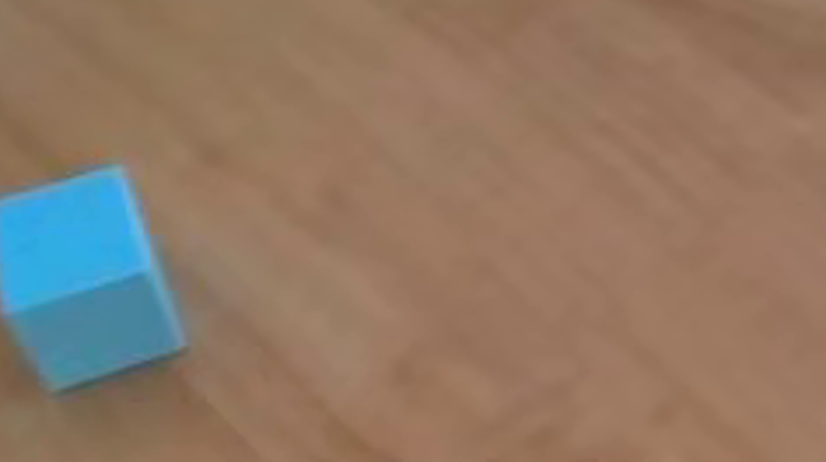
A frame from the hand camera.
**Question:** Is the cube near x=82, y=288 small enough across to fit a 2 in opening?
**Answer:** Yes

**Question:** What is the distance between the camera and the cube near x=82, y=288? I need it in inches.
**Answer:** 11

